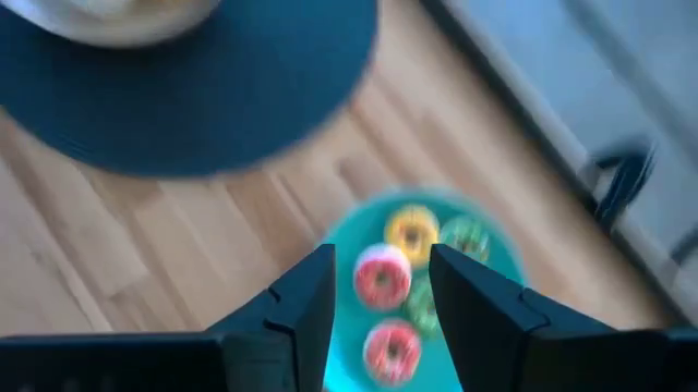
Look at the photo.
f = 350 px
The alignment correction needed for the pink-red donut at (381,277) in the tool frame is 1.0 cm right and 10.2 cm down.
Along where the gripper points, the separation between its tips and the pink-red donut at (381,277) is 14.4 cm.
